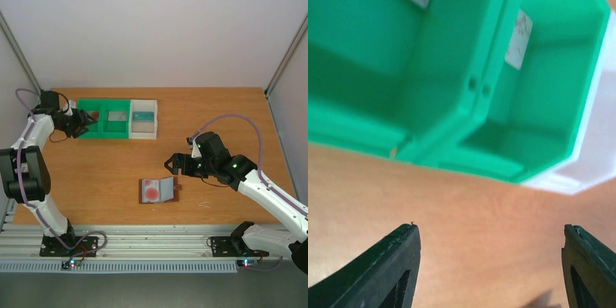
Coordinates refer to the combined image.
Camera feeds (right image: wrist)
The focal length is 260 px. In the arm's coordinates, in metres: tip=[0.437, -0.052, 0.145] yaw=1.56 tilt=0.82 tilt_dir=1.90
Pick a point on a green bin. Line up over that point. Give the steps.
Green bin: at (444, 68)
Where the gripper would land: (361, 166)
Gap right in the image ≈ 0.034 m
Gap up in the image ≈ 0.066 m
Image right, in the arm's axes = (cos(yaw), sin(yaw)) = (cos(1.56), sin(1.56)) = (0.011, 1.000)
Image up, in the arm's axes = (-sin(yaw), cos(yaw)) = (-1.000, 0.011)
Move = gap right × image right + gap up × image up = 0.034 × (0.011, 1.000) + 0.066 × (-1.000, 0.011) = (-0.066, 0.035) m
Target = tip + move = (0.437, -0.052) + (-0.066, 0.035) = (0.371, -0.017) m
Length of the move = √((-0.066)² + 0.035²) = 0.075 m
Lined up to begin with (within 0.02 m)? 0.075 ≥ 0.02, so no
